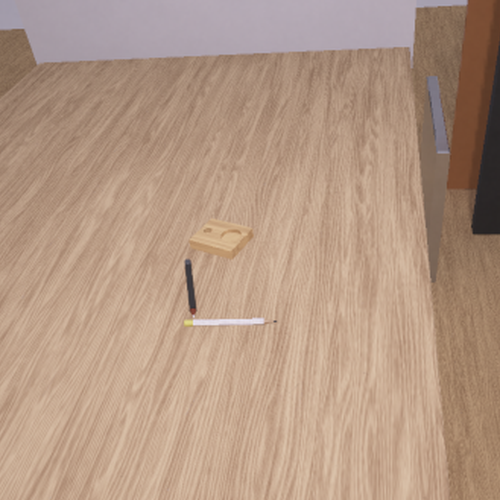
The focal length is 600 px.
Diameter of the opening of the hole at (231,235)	3.3 cm
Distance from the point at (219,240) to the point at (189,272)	8.0 cm
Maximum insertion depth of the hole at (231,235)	0.6 cm
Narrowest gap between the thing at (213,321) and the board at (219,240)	14.2 cm
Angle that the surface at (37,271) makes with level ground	0°
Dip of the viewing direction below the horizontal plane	36°
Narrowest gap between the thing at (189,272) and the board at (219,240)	3.3 cm
